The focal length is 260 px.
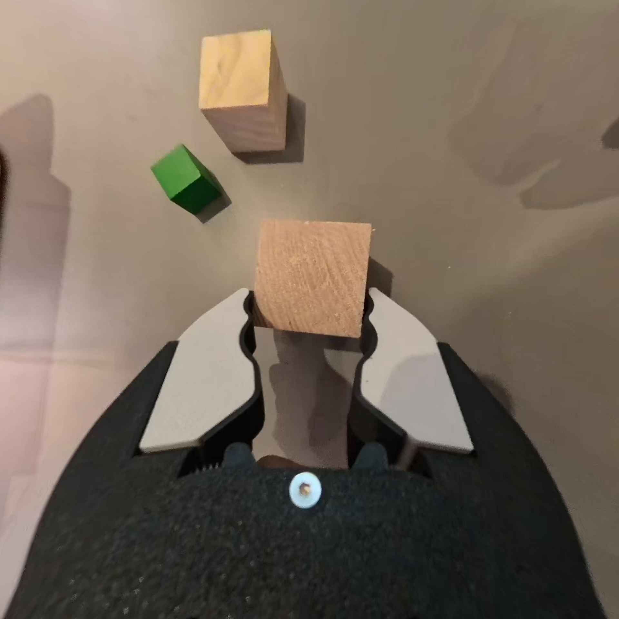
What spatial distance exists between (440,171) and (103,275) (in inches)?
9.44

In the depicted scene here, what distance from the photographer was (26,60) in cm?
20.3

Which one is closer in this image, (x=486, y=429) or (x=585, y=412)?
(x=486, y=429)

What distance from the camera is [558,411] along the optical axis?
145mm

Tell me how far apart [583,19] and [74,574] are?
0.30 m

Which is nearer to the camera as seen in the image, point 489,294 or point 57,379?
point 489,294

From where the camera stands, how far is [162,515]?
4.6 centimetres

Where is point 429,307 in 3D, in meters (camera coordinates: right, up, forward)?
(0.072, 0.001, 0.157)

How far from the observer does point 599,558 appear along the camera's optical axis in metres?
0.14

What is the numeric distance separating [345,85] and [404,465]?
0.21 meters

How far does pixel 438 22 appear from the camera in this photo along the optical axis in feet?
0.52

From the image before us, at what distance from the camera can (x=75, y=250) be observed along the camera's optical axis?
0.635 feet

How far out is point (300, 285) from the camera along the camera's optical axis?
0.12 m

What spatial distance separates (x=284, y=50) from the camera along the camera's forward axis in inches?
6.80

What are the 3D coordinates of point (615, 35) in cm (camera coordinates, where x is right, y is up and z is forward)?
(17.0, 15.2, 14.4)

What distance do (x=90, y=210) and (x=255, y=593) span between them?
0.25 m

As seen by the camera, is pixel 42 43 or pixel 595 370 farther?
pixel 42 43

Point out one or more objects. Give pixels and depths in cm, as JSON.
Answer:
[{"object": "green cube", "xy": [182, 179], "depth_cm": 15.4}, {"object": "biggest plain wooden cube", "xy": [312, 278], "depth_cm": 11.6}, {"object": "medium wooden cube", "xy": [239, 70], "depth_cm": 13.6}]
